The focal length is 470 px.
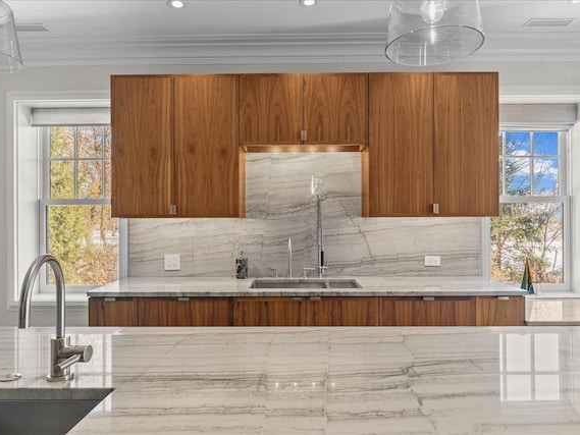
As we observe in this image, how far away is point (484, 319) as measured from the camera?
2.82 metres

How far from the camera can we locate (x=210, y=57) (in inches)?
137

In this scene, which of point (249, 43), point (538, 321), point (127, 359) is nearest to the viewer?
point (127, 359)

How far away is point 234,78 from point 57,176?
5.68 feet

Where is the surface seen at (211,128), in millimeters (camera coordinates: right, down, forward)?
(-530, -599, 3161)

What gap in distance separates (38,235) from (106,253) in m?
0.56

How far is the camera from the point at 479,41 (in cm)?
160

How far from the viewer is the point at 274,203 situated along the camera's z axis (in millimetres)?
3554

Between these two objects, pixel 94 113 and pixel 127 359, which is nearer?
pixel 127 359

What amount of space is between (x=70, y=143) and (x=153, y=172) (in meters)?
1.07

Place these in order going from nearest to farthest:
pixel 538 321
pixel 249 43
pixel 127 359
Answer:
1. pixel 127 359
2. pixel 538 321
3. pixel 249 43

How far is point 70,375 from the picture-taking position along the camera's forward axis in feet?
3.92

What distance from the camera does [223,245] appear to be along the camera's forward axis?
3.56 meters

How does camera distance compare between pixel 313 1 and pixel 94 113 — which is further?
pixel 94 113

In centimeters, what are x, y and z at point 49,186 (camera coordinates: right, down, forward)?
(-193, -25, 378)

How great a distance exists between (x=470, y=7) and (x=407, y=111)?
1.77 meters

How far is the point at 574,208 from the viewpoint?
3599 millimetres

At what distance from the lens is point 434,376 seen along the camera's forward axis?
1151mm

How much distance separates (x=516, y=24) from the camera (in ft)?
10.2

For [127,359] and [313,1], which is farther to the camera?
[313,1]

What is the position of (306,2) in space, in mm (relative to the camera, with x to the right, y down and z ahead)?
(99, -1305, 2831)

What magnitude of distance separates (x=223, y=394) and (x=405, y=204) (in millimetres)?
2341

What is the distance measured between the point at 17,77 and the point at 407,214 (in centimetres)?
304
